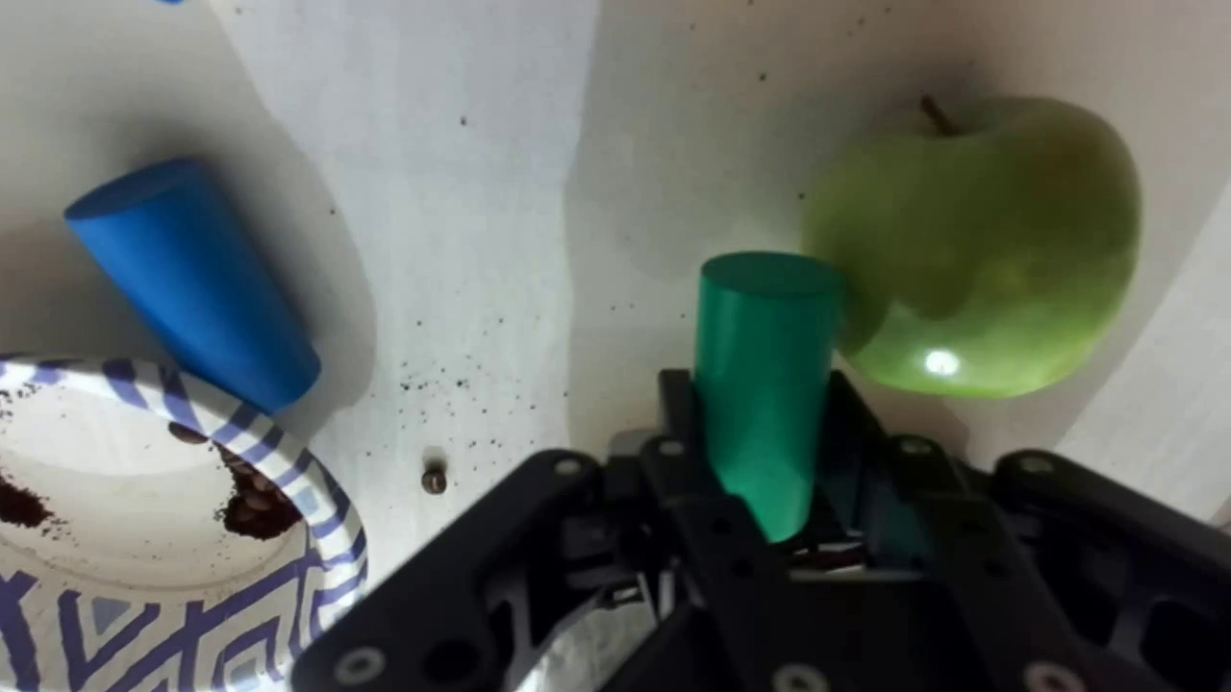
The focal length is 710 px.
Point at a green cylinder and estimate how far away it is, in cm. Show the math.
Position in the image: (765, 332)
Endpoints: (693, 383), (823, 404)
Size in pixels = √((823 − 693)² + (404 − 383)²) = 132 px
Physical size ≈ 2.8 cm
Distance = focal length × physical size ÷ size in pixels = 710 × 2.8 ÷ 132 = 15.1 cm
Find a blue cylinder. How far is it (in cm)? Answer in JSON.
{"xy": [207, 288], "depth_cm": 16.5}
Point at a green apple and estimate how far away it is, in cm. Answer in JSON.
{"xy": [992, 250], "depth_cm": 14.4}
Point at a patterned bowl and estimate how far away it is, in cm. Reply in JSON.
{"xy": [332, 524], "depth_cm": 19.6}
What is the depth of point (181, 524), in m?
0.24
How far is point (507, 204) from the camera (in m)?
0.19
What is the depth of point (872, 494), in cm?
13.0
